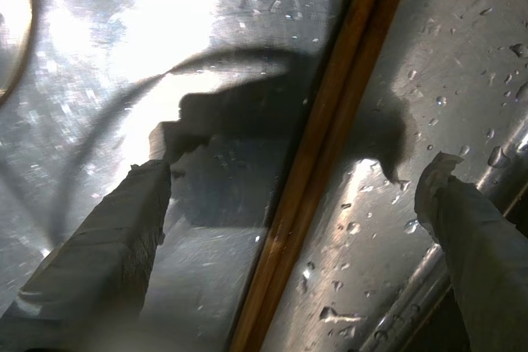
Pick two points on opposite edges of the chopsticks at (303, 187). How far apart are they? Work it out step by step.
Actual span: about 1.6 cm
Edge pixels: (287, 181), (322, 194)
Apparent span = sqrt((322 - 287)^2 + (194 - 181)^2) = 37 px
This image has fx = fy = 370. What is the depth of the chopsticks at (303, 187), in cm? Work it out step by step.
Distance = focal length * actual span / apparent span = 370 * 1.6 / 37 = 16.0 cm
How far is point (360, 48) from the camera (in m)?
0.138
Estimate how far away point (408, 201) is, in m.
0.173
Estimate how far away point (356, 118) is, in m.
0.150
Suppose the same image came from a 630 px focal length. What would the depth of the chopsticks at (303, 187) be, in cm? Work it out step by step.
Distance = focal length * actual span / apparent span = 630 * 1.6 / 37 = 27.2 cm
